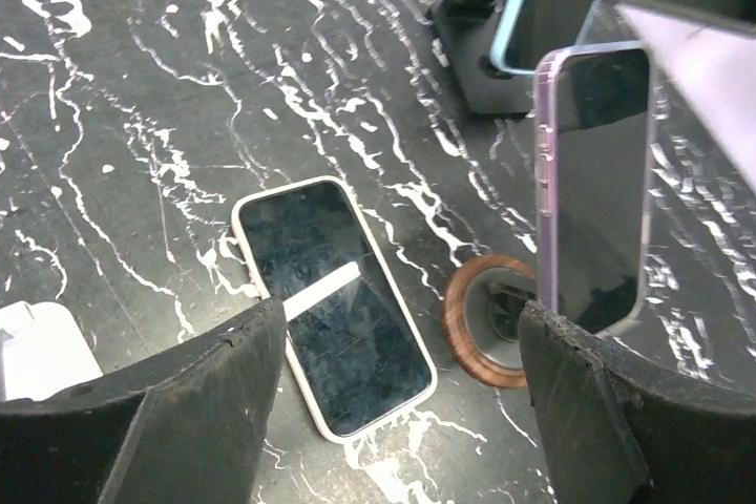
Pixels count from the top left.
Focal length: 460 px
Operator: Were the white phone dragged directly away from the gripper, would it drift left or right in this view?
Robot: left
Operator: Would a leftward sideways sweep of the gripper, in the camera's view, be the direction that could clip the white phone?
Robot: yes
